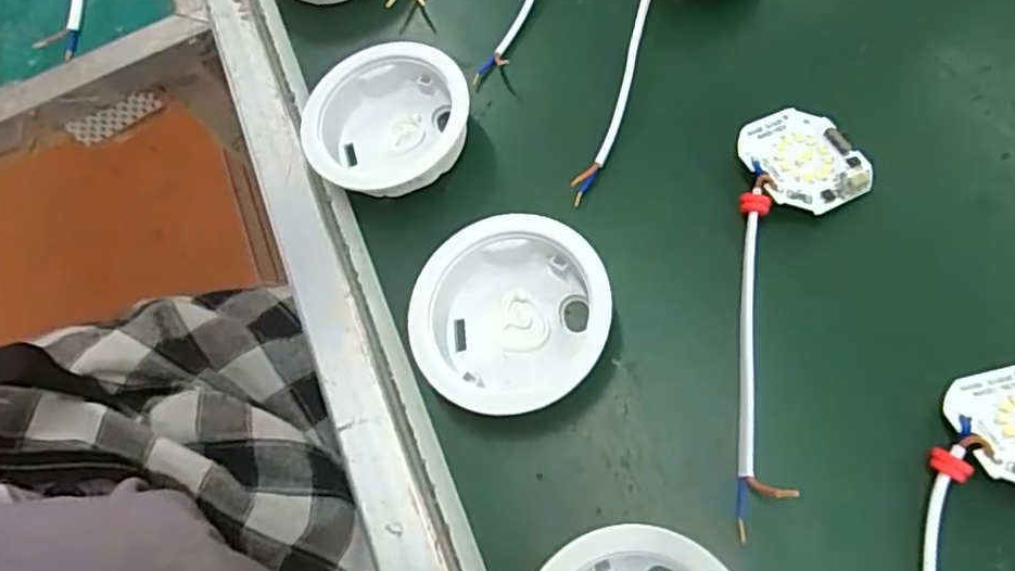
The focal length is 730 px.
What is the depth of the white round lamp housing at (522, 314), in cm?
27.1
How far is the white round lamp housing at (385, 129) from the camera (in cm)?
32.0
